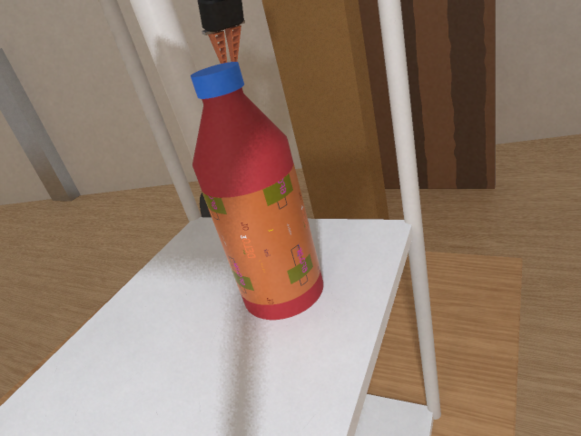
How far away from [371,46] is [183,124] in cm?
155.4

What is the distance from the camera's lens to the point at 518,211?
6.110 ft

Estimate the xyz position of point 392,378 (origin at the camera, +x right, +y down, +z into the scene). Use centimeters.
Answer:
(13.7, 21.5, 57.8)

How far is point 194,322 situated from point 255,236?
0.103 meters

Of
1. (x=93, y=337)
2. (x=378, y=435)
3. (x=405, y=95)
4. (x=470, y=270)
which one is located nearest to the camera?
(x=405, y=95)

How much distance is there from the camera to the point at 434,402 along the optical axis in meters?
0.500

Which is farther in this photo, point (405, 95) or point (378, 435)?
point (378, 435)

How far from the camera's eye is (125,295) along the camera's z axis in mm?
391

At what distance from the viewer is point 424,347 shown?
45.7 cm

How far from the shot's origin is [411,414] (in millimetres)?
514

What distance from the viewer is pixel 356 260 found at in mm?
355

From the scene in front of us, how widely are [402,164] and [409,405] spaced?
1.069ft

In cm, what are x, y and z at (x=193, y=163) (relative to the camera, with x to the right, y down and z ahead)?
(-6.2, -3.5, 27.6)

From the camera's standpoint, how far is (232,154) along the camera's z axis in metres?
0.257

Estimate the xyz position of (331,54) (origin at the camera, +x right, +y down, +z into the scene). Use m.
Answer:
(0.142, -0.562, 1.477)

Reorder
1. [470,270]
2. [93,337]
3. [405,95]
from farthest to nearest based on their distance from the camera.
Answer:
[470,270]
[93,337]
[405,95]

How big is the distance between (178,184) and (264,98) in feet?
7.407

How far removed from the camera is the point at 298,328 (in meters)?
0.304

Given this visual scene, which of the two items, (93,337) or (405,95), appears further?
(93,337)

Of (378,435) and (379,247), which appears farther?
(378,435)

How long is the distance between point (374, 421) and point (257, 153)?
403 millimetres

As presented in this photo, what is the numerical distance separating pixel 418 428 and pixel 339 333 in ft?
0.948

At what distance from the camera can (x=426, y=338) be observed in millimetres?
449
